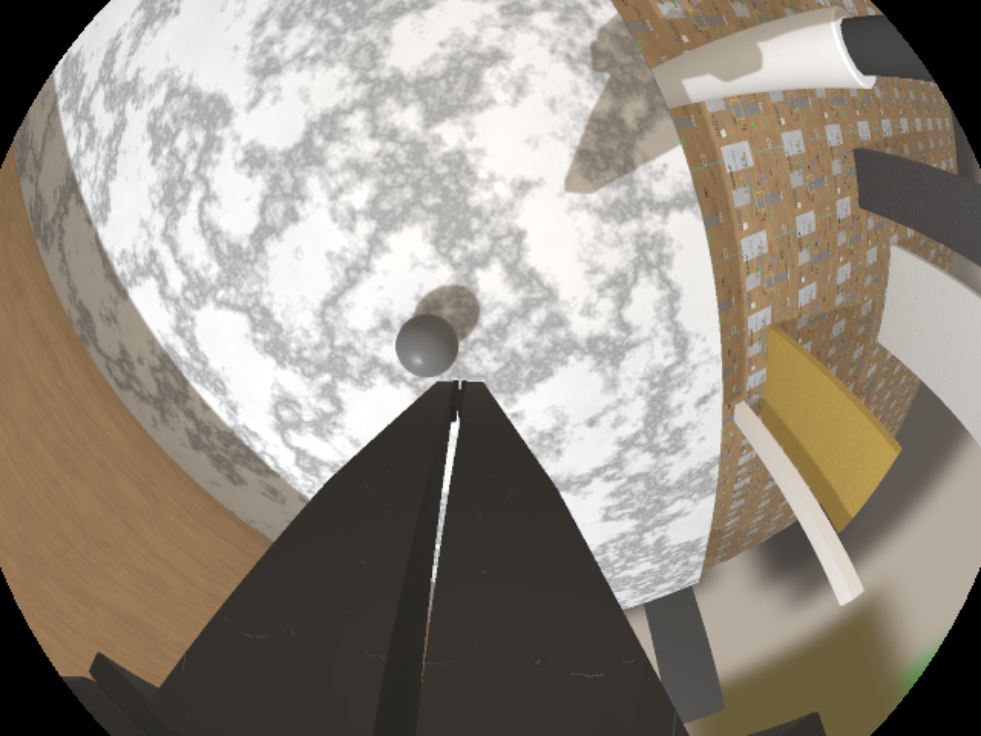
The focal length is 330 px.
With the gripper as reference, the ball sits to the left.
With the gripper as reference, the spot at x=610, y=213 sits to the right.
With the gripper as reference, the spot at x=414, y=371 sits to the left.
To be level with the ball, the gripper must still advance 8 cm.
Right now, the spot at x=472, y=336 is 13 cm from the gripper tips.
